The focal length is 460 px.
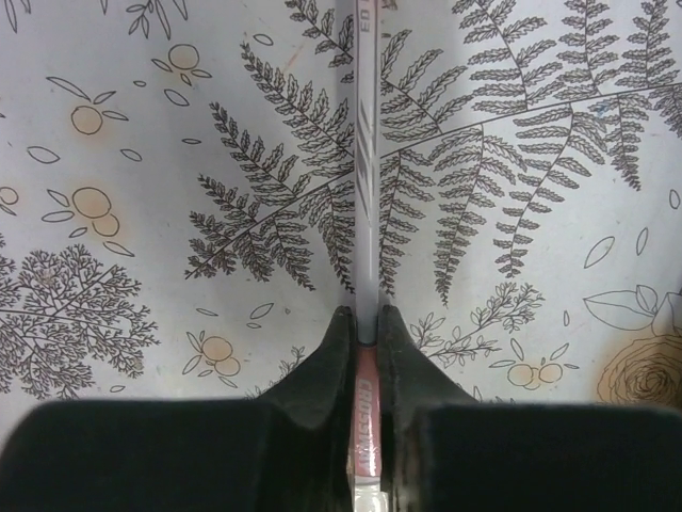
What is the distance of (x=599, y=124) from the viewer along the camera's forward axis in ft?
0.413

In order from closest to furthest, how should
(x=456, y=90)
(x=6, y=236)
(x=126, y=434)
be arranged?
(x=126, y=434) < (x=456, y=90) < (x=6, y=236)

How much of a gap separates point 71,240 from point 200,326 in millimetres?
47

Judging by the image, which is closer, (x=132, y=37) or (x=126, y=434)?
(x=126, y=434)

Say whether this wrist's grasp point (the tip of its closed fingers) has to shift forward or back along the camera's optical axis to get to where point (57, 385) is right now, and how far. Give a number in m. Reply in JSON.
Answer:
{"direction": "forward", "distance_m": 0.019}

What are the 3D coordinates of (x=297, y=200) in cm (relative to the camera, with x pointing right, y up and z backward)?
(-1.3, 1.7, -13.9)

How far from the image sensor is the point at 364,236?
13.6 centimetres

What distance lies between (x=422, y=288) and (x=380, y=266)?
0.61 inches

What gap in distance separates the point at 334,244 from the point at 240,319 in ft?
0.135

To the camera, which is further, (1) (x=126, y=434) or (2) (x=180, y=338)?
(2) (x=180, y=338)

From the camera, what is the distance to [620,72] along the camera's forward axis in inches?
4.75

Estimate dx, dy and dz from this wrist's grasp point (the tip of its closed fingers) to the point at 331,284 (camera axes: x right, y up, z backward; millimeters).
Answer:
(-12, 11, 1)

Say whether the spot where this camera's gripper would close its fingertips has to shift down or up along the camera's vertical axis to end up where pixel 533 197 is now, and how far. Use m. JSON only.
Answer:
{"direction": "up", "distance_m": 0.037}

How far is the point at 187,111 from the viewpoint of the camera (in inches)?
5.20

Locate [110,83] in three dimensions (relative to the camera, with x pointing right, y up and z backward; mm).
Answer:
(-63, 47, -131)

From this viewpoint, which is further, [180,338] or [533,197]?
[180,338]

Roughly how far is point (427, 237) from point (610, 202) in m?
0.056

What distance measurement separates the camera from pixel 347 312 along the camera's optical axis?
140 mm

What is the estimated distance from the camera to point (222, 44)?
0.411ft

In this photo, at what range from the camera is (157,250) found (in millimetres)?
147

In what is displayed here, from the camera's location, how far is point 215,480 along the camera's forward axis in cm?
3.0

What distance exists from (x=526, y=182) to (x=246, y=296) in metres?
0.094

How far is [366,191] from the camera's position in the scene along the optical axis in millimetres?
132

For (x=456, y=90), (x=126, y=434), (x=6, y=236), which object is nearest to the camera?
(x=126, y=434)

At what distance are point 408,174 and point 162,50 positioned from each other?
0.075 metres

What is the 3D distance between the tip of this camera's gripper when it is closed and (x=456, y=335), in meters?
0.030

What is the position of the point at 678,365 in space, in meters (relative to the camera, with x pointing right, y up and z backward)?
(0.118, -0.038, -0.152)
